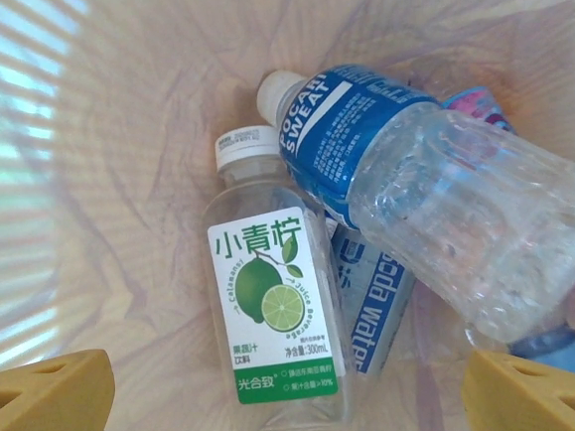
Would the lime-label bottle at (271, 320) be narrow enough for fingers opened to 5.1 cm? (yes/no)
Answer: no
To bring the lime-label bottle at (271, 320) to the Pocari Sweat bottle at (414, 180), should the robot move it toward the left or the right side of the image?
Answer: right
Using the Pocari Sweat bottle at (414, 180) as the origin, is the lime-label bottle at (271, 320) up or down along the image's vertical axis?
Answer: down
